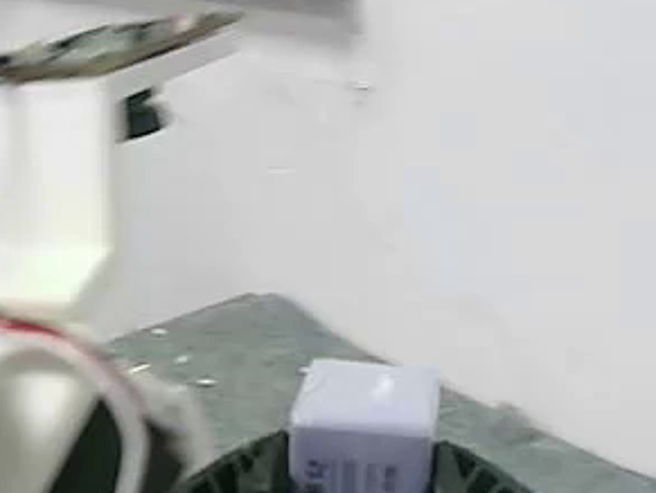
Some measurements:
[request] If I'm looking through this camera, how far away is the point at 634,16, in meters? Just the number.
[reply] 0.509
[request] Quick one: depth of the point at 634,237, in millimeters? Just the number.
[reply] 545
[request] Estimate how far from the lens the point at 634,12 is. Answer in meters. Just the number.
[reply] 0.508
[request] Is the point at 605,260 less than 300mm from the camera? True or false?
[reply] false
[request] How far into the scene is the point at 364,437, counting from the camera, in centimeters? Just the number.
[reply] 11.6
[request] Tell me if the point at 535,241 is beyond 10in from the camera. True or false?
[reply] true
